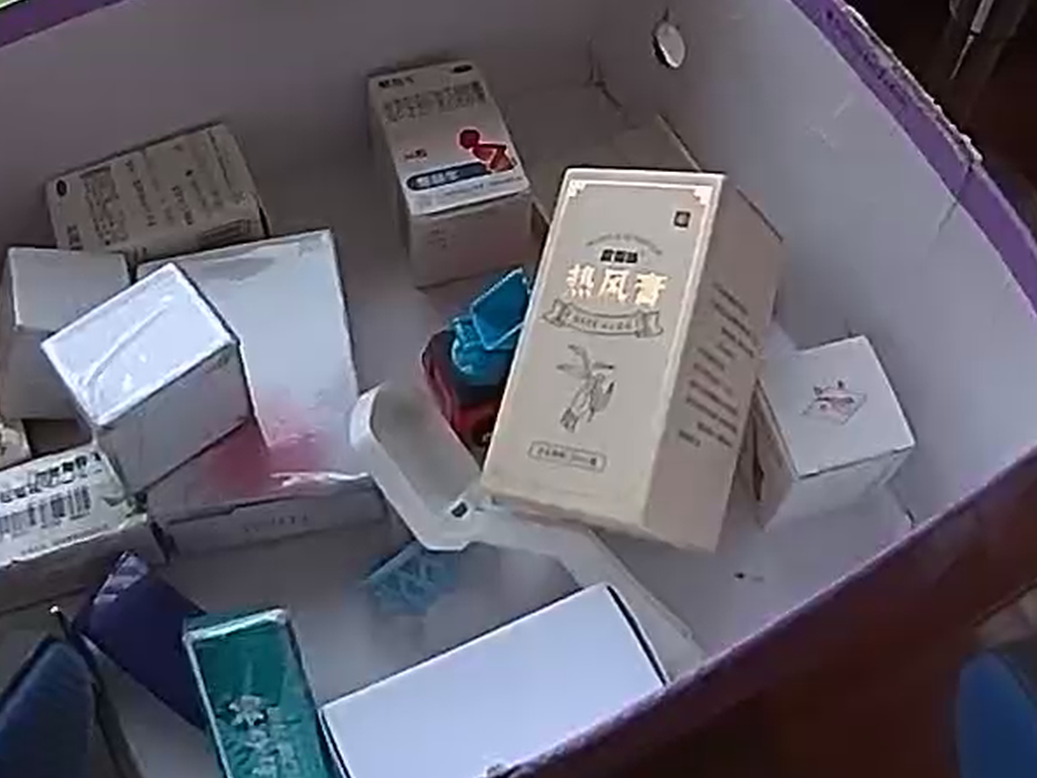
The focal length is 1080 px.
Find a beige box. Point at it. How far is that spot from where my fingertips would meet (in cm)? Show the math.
Where the fingertips would meet: pixel (538, 626), depth ≈ 12.9 cm
Beige box: pixel (652, 295), depth ≈ 28.1 cm
Ahead = object depth − fingertip depth = 28.1 − 12.9 = 15.2 cm
Right of the fingertips ≈ 3.1 cm
Down from the fingertips ≈ -4.5 cm
Distance = √(ahead² + right² + down²) = √(15.2² + 3.1² + (-4.5)²) = 16.2 cm
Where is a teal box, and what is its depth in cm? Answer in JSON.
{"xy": [244, 659], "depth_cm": 24.7}
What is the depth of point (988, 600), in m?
0.893
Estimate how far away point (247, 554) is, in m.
0.311
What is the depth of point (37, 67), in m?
0.300
